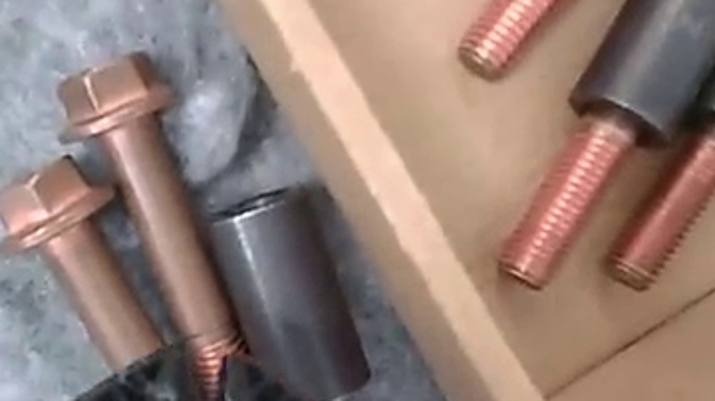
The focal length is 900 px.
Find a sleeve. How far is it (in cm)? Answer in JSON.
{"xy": [290, 292], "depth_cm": 14.8}
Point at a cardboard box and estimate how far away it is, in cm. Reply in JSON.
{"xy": [372, 179], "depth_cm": 11.7}
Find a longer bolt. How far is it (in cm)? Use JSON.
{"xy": [155, 201], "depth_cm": 14.6}
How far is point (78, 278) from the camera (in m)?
0.146
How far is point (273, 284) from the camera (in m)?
0.147
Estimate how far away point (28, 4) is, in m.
0.150
